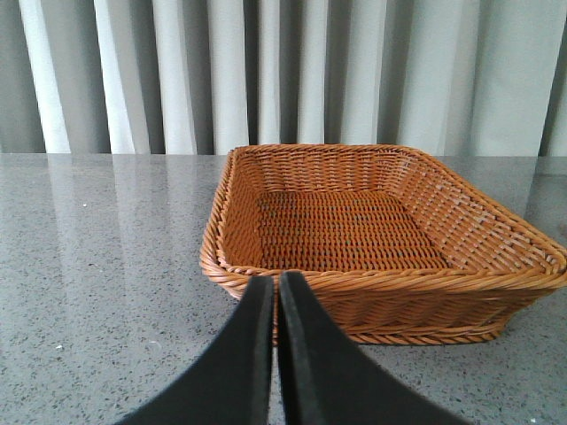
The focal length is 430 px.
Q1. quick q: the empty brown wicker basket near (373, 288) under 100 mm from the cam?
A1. No.

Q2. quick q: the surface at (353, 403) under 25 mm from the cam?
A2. No.

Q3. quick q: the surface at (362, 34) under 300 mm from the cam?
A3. No.

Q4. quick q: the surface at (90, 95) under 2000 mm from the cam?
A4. Yes.

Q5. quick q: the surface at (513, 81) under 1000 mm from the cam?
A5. Yes.

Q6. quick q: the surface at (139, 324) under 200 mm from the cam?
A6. No.

